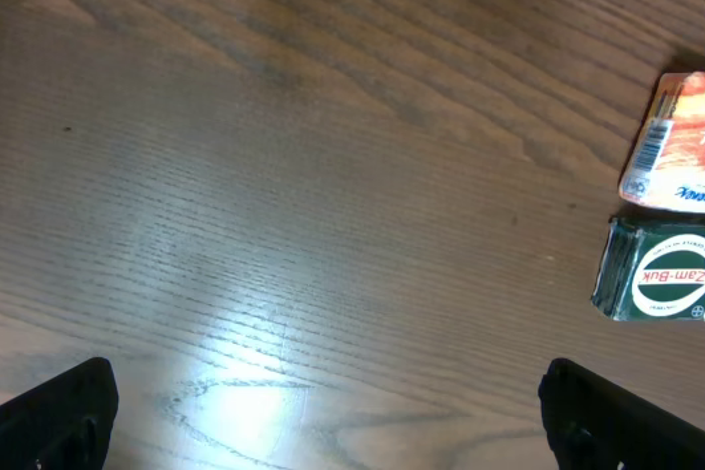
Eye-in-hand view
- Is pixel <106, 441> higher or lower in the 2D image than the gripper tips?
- In the 2D image, pixel <106, 441> appears lower than the gripper tips.
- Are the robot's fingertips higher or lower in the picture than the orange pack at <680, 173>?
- In the picture, the robot's fingertips appear lower than the orange pack at <680, 173>.
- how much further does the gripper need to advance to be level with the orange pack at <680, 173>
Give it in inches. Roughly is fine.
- It's 6 inches.
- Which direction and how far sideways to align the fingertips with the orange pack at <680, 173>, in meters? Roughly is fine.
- It's 0.20 meters to the right.
